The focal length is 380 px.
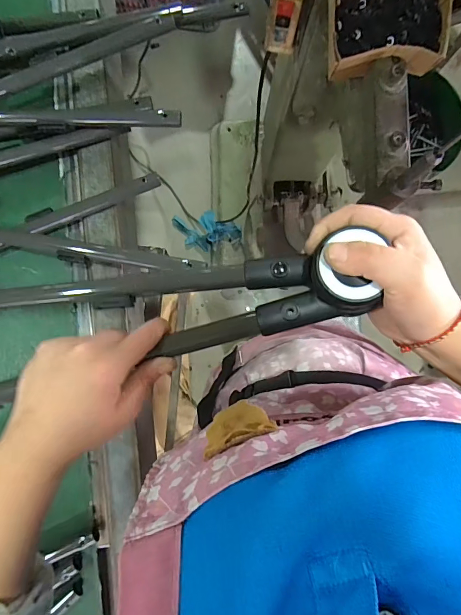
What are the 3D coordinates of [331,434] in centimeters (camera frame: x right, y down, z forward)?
(5.2, 6.6, 19.9)

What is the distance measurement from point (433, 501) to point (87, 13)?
0.636 m

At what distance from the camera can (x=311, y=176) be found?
107.6 centimetres

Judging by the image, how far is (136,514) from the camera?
0.750 feet

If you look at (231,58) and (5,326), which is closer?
(5,326)

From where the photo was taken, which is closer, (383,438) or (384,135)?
(383,438)

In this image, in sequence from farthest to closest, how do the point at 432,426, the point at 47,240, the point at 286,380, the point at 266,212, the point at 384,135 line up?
1. the point at 266,212
2. the point at 47,240
3. the point at 384,135
4. the point at 286,380
5. the point at 432,426

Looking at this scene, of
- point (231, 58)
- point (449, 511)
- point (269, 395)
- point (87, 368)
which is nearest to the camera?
point (449, 511)

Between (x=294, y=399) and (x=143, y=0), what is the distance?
1.430m

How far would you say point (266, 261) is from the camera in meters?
0.293

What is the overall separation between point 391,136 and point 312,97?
0.803 ft

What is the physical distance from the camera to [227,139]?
4.208 ft

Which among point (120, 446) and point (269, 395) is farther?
point (120, 446)

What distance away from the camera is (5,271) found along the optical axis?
0.506 m

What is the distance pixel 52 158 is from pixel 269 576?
0.540m

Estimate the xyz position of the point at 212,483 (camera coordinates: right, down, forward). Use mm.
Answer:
(-10, 94, 205)

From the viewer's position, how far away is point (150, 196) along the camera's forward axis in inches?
53.79

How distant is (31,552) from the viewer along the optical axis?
0.878ft

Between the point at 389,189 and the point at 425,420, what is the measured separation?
12.44 inches

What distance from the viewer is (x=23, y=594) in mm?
269

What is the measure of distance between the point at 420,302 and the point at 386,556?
5.65 inches

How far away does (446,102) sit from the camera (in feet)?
1.752

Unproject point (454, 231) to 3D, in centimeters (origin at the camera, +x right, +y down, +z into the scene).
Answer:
(85.7, -28.9, 146.3)
